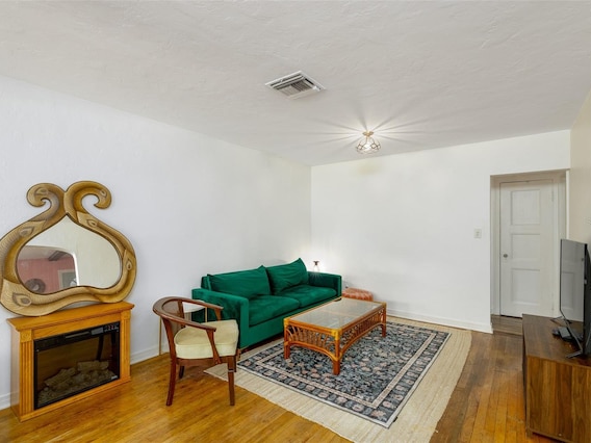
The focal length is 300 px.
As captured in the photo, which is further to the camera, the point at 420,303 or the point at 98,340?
the point at 420,303

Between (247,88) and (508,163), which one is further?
(508,163)

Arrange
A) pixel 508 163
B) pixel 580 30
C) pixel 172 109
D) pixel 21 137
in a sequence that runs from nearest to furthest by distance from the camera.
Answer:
1. pixel 580 30
2. pixel 21 137
3. pixel 172 109
4. pixel 508 163

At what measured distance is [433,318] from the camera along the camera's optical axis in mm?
4401

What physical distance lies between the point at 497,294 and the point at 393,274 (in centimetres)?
156

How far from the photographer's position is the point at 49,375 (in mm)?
2321

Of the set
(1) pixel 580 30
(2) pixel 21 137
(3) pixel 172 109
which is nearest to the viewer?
(1) pixel 580 30

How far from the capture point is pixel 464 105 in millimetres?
2845

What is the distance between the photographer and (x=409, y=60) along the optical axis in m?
2.07

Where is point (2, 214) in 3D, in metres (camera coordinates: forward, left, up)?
(2.26, 2.24, 0.05)

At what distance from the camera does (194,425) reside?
6.87ft

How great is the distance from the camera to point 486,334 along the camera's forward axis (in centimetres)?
392

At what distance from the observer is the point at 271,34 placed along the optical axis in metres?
1.79

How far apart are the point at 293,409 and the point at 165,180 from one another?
8.52 feet

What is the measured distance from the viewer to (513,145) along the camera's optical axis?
387cm

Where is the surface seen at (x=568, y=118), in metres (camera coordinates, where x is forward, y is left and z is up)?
(3.17, -2.83, 1.07)

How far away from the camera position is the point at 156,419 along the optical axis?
216 cm

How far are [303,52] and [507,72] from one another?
1.54 m

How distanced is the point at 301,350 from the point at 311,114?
99.4 inches

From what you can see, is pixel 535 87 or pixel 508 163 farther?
pixel 508 163

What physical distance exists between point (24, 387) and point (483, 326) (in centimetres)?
482

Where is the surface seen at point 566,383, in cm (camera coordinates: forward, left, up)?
(192, -170, -102)

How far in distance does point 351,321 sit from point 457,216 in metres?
2.32
